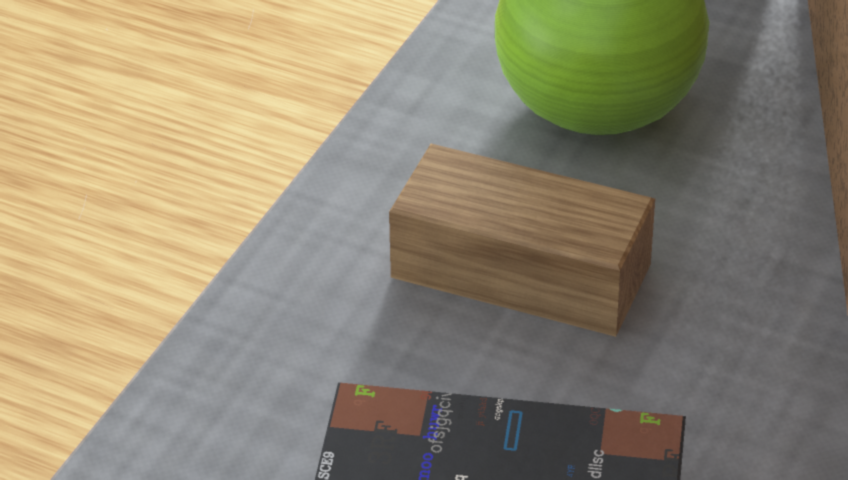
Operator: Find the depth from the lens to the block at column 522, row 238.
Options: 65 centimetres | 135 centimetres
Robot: 65 centimetres
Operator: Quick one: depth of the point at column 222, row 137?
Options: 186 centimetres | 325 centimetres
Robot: 186 centimetres
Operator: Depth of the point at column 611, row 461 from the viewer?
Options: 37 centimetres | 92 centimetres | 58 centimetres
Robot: 58 centimetres
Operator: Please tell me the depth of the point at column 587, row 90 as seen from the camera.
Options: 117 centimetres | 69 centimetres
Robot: 69 centimetres
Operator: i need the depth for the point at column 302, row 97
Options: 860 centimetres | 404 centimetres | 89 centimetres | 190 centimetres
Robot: 190 centimetres
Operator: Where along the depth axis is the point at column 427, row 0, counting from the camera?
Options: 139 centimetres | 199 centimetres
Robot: 199 centimetres
